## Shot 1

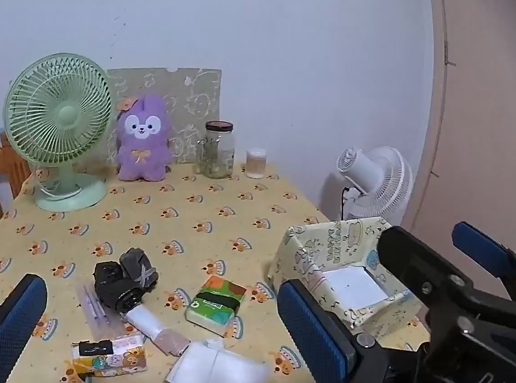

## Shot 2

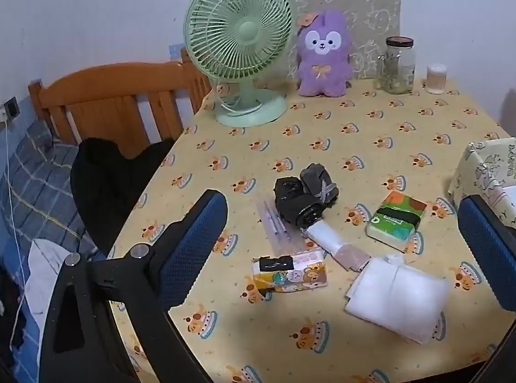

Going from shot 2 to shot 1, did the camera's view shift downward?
No
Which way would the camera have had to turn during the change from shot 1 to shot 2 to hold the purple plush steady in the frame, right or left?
Right
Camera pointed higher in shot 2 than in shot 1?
No
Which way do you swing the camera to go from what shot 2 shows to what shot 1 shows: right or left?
Right
